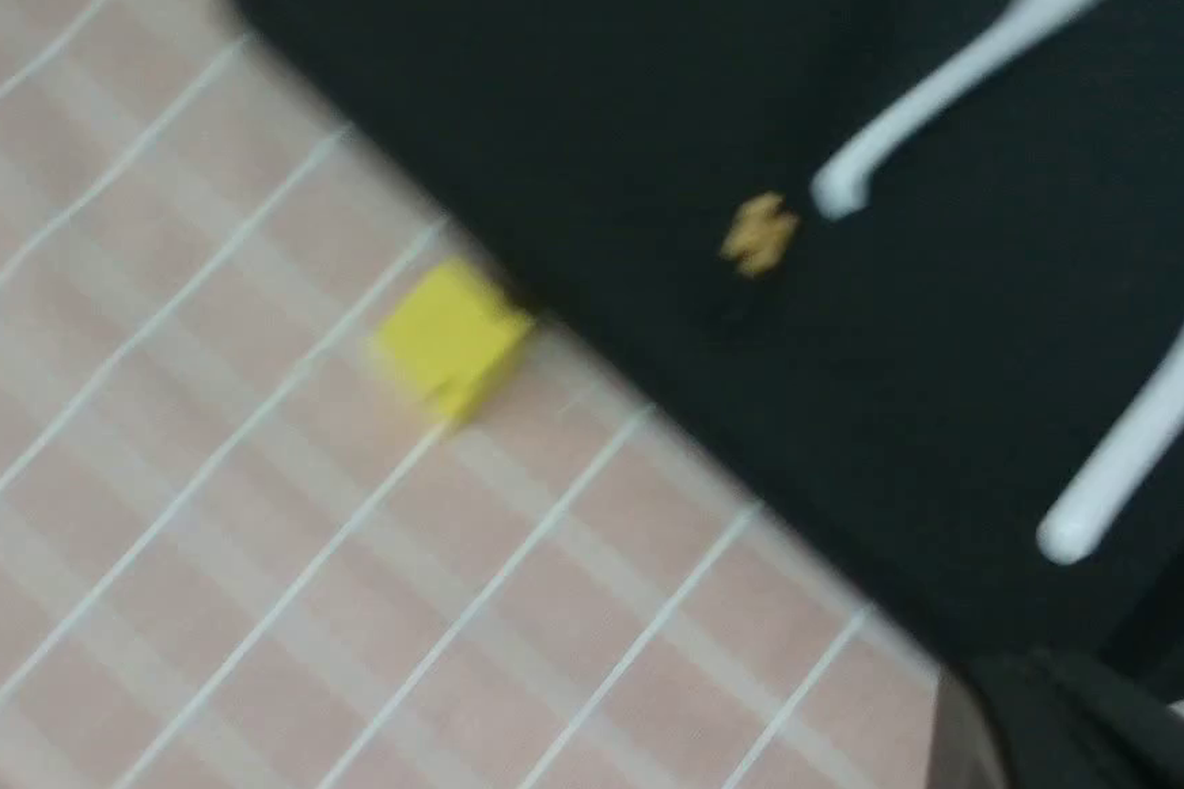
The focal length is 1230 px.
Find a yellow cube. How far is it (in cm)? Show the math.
Location: (452, 341)
Edges: (402, 393), (503, 289)
Apparent span = √((503 - 402)² + (393 - 289)²) = 145 px
Physical span ≈ 4.8 cm
Distance = focal length × physical span / apparent span = 1230 × 4.8 / 145 = 40.7 cm
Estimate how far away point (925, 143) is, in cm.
41.3
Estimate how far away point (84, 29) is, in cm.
43.1
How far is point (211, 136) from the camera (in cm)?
42.4
